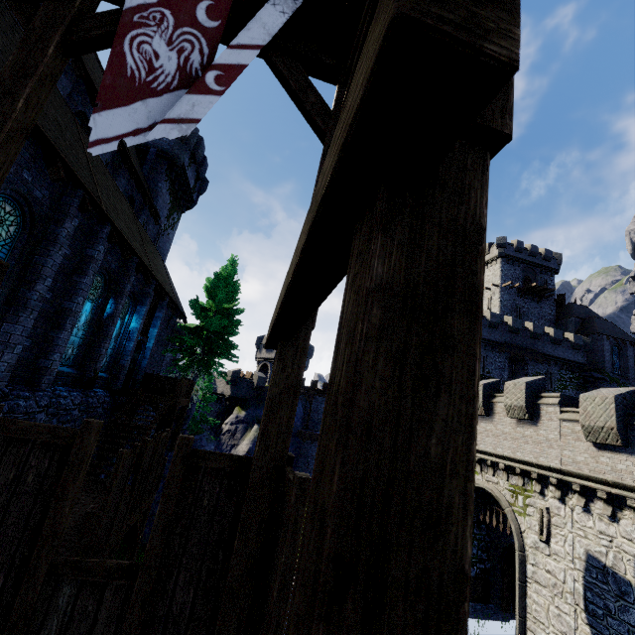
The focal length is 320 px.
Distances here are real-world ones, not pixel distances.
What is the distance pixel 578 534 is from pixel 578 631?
3348mm

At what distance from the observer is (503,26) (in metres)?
0.59

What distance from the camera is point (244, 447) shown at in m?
34.8

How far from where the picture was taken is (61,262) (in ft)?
32.5

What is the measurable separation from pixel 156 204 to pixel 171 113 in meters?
23.1

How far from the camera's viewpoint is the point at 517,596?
14.5 meters

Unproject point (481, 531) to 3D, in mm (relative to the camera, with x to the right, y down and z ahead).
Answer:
(10303, 13416, 19922)

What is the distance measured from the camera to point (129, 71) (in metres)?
3.70

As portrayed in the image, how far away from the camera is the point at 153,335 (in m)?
19.2

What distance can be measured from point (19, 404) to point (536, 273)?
5911cm

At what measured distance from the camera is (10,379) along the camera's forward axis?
29.5ft

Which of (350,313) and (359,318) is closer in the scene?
(359,318)

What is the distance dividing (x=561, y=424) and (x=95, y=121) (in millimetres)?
18486

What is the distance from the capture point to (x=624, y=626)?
35.8 ft

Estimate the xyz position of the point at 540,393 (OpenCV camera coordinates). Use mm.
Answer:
(11187, 3812, 15945)

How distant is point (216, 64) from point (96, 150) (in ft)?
5.63

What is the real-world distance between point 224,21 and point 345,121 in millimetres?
4364

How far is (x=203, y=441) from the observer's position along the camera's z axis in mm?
19578

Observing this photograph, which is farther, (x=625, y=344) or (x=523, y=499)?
(x=625, y=344)

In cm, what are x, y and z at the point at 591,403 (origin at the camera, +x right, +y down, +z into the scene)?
(1094, 342, 1266)

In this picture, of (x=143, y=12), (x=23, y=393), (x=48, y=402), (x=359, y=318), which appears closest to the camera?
(x=359, y=318)

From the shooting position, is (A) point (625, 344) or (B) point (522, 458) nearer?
(B) point (522, 458)

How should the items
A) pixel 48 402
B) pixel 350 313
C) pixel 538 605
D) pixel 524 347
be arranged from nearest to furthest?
1. pixel 350 313
2. pixel 48 402
3. pixel 538 605
4. pixel 524 347
